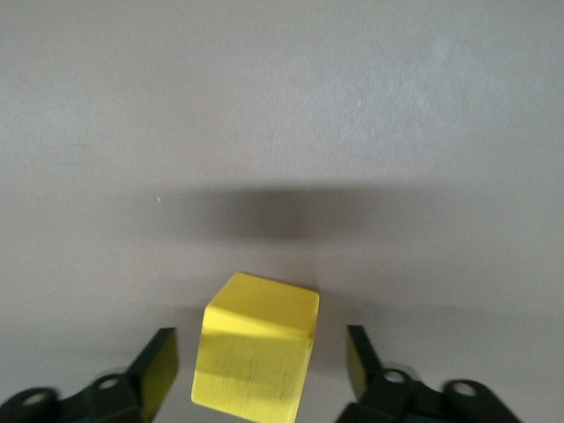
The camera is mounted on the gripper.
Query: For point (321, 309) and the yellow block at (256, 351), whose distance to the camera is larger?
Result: Point (321, 309) sits farther back.
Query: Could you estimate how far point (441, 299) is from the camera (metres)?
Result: Its depth is about 0.179 metres.
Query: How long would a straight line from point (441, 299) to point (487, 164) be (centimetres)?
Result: It comes to 7.2 centimetres.
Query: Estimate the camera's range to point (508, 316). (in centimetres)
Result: 17.5 centimetres from the camera.
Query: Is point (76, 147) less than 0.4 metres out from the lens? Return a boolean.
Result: True
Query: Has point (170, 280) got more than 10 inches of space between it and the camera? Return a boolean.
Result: False
